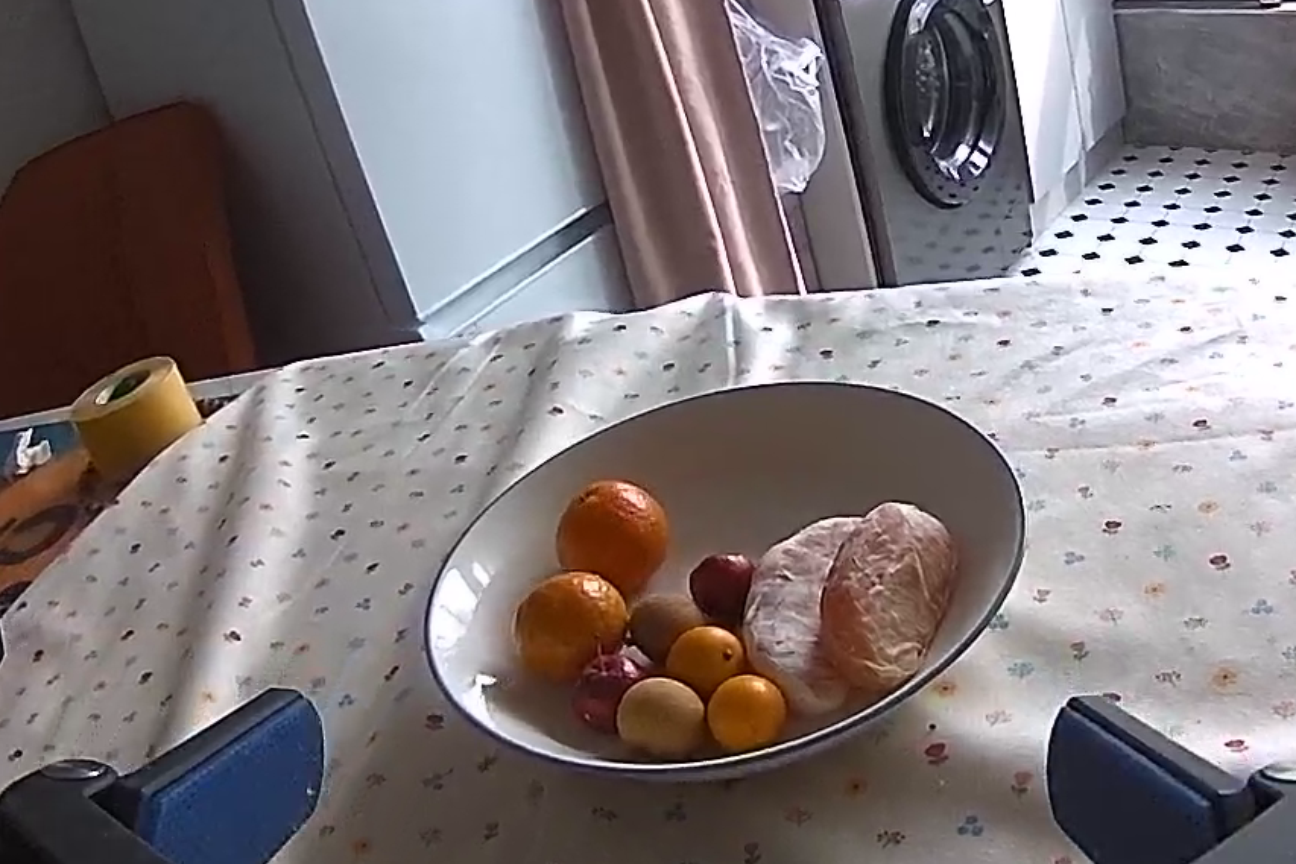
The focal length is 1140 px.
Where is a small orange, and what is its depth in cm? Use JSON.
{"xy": [617, 533], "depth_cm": 40.7}
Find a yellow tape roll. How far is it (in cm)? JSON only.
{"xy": [135, 410], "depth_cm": 64.7}
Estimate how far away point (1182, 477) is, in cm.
40.1
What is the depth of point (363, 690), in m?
0.421
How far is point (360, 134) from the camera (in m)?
1.107
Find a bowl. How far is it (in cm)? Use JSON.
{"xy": [743, 465], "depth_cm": 45.3}
